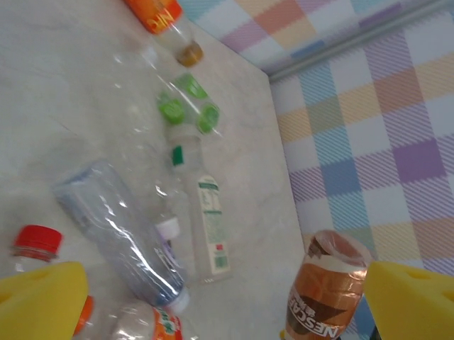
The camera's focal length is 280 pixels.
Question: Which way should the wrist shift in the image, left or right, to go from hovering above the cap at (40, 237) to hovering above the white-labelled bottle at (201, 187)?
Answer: Right

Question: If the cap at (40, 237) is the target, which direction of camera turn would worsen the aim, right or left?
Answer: Right

